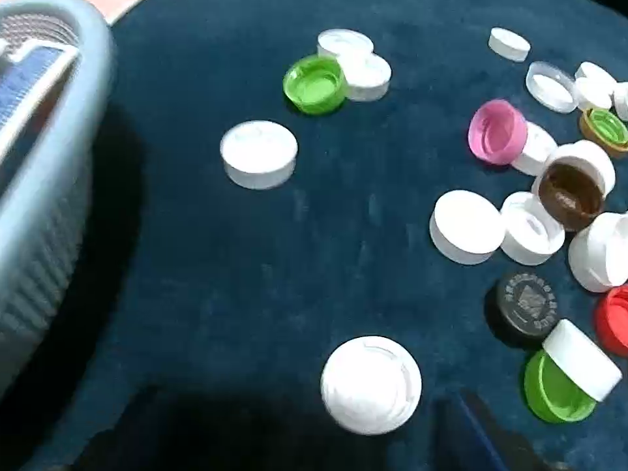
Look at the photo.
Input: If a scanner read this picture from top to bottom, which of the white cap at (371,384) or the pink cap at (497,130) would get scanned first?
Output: The pink cap.
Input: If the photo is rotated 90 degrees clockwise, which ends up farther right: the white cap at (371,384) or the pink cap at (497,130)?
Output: The pink cap.
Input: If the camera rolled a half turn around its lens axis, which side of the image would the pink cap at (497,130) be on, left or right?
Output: Left.
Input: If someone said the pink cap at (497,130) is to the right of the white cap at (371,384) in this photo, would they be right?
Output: Yes.
